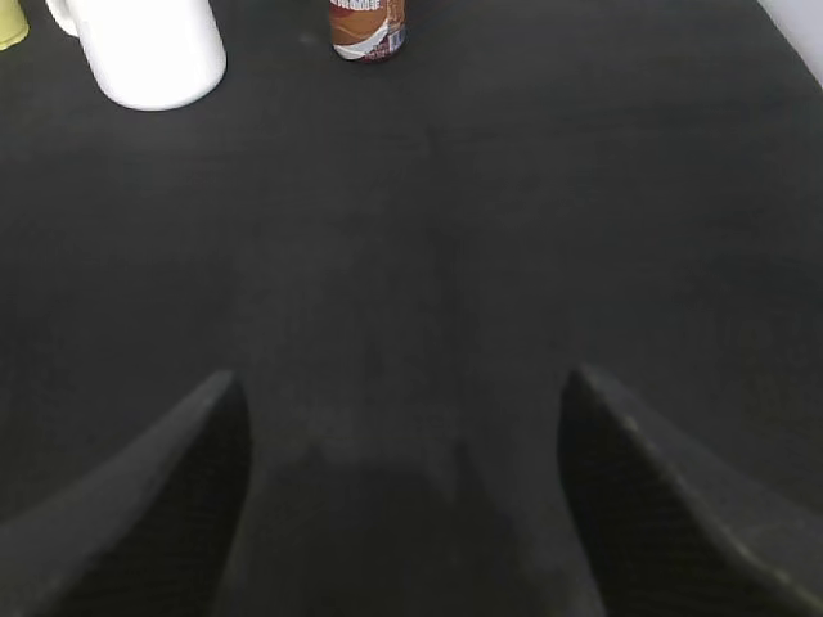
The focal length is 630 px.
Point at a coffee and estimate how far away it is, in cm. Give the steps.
Location: (367, 26)
Edges: (331, 30), (405, 30)
Size in the image = 405 - 331 = 74 px
Real size ≈ 4.8 cm
Depth = focal length * real size / size in the image = 630 * 4.8 / 74 = 40.9 cm
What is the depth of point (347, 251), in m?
0.316
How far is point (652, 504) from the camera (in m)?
0.081
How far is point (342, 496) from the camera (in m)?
0.238
